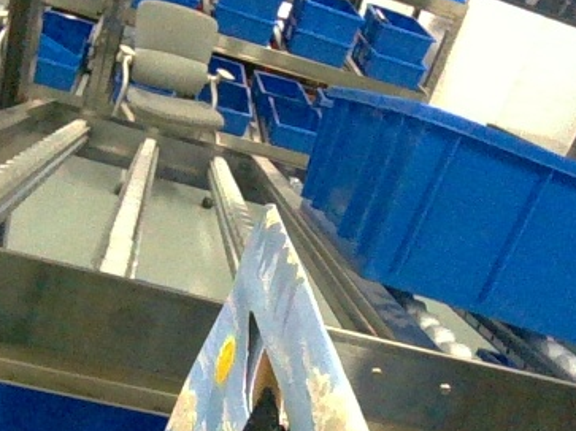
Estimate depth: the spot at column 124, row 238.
approx. 63.7 centimetres
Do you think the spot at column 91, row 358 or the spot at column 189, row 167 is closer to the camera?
the spot at column 91, row 358
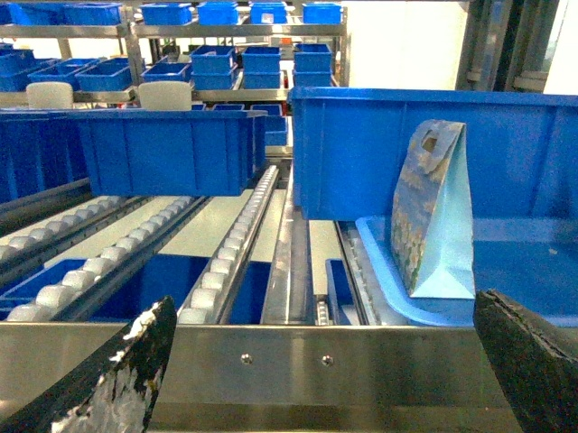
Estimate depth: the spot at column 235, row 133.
approx. 71.2 centimetres
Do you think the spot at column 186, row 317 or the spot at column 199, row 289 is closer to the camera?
the spot at column 186, row 317
